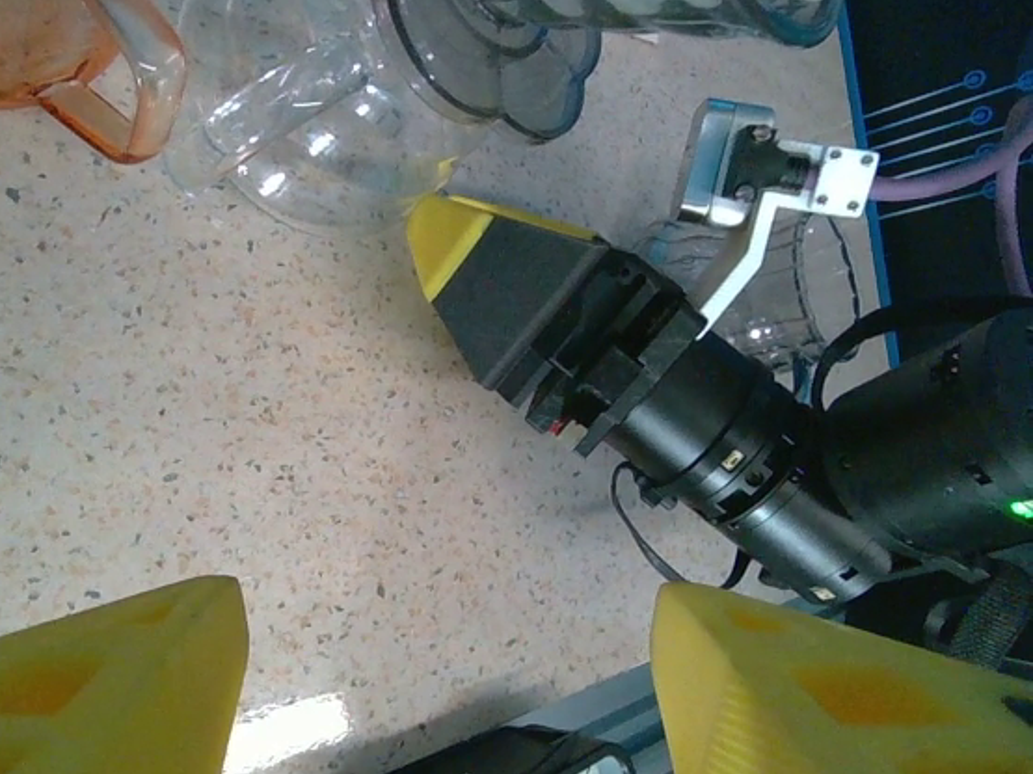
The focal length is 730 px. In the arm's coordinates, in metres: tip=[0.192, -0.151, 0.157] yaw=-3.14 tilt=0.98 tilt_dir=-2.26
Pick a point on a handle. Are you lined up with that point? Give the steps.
Handle: at (62, 101)
Going straight down, the gripper lands at: (83, 559)
Offset right in the picture ~ -0.022 m
Offset up in the picture ~ 0.132 m
Picture right, in the arm's axes = (cos(yaw), sin(yaw)) = (cos(-3.14), sin(-3.14)) = (-1.000, -0.002)
Picture up, in the arm's axes = (-sin(yaw), cos(yaw)) = (0.002, -1.000)
Move = offset right * picture right + offset up * picture up = -0.022 * (-1.000, -0.002) + 0.132 * (0.002, -1.000) = (0.022, -0.132) m
New position = tip + move = (0.192, -0.151) + (0.022, -0.132) = (0.214, -0.283) m
Length of the move = sqrt(0.022**2 + (-0.132)**2) = 0.134 m
Lined up (within 0.02 m)? 0.134 >= 0.02, so no
